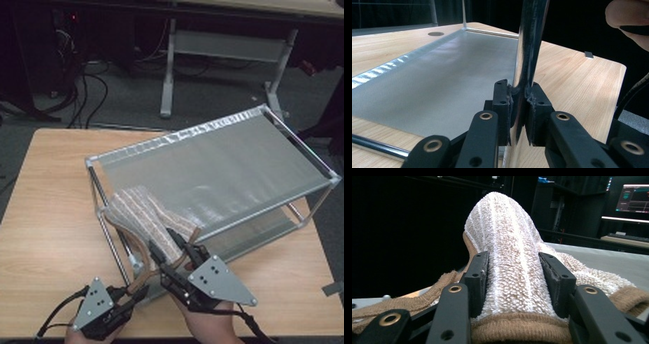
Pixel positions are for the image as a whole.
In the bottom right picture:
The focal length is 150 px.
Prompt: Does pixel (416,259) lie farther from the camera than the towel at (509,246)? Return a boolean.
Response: True

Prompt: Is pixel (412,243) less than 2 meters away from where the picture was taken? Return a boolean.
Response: True

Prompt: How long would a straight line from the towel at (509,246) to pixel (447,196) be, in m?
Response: About 1.16 meters

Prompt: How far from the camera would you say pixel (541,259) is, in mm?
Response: About 97 millimeters

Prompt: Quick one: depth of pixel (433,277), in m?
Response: About 1.20 meters

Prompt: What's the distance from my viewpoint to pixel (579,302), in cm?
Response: About 6 centimeters

